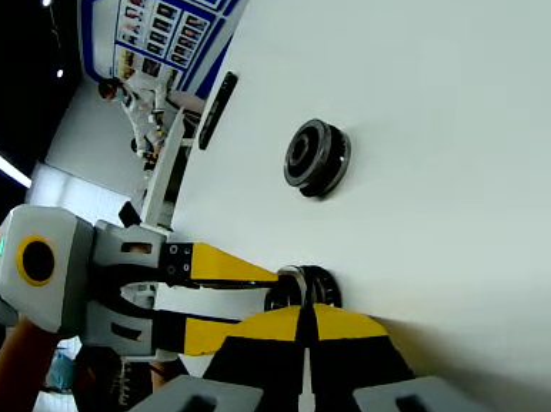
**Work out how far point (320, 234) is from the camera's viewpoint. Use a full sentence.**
In this image, the depth of point (320, 234) is roughly 0.164 metres.

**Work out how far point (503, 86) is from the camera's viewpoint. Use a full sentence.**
In this image, the depth of point (503, 86) is roughly 0.082 metres.

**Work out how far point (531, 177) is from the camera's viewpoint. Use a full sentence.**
In this image, the depth of point (531, 177) is roughly 0.069 metres.

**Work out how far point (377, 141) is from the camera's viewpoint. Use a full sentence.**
In this image, the depth of point (377, 141) is roughly 0.142 metres.

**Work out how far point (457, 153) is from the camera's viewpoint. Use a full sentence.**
In this image, the depth of point (457, 153) is roughly 0.098 metres.

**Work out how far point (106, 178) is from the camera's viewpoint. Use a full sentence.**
In this image, the depth of point (106, 178) is roughly 3.711 metres.

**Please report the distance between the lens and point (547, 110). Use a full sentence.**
The z-distance from the camera to point (547, 110) is 0.064 metres.

